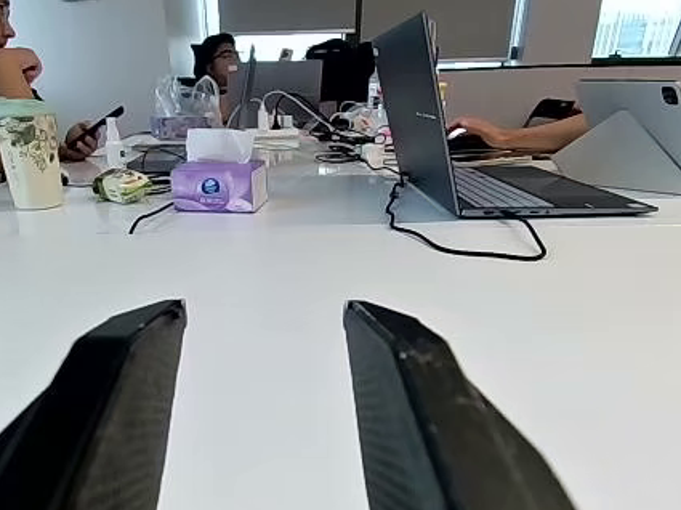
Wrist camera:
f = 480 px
The purple pack width? [cm] Number only.
6.5
How far does the camera sit from the purple pack? [cm] Number only.
67.0
Distance of the purple pack @ x=205, y=186 relative to the laptop @ x=473, y=193? [cm] Number only.
38.6
Next: overall length of the purple pack. [cm] Number only.
13.4
